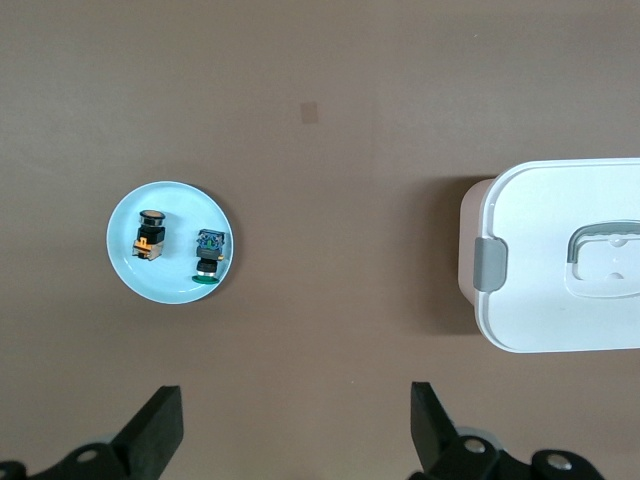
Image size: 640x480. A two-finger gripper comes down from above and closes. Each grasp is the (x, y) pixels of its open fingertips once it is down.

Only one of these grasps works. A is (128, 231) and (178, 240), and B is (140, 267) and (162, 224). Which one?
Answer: A

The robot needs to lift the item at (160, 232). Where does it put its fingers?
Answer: [[136, 229], [171, 238]]

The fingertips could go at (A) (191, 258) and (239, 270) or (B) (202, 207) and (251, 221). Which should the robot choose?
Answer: A

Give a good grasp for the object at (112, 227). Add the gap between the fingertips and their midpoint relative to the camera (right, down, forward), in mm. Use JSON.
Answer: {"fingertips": [[192, 241], [233, 271]], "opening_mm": 76, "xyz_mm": [-167, 19, 590]}

